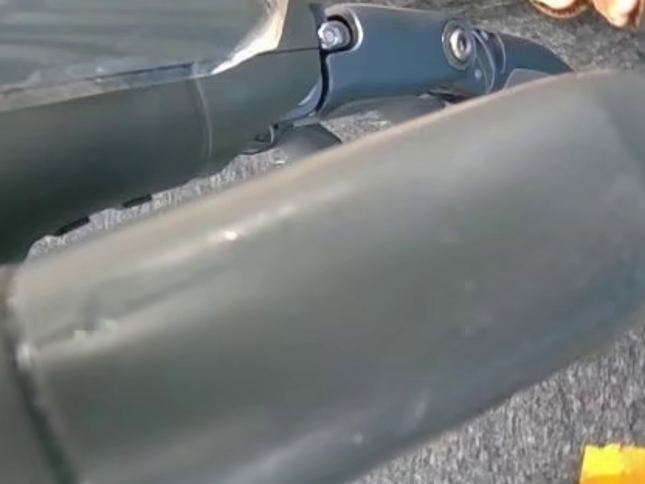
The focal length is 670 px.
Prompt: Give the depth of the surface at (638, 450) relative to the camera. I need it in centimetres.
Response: ~27.8 centimeters

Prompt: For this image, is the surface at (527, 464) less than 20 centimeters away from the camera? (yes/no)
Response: No

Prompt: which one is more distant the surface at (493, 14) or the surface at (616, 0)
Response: The surface at (493, 14)

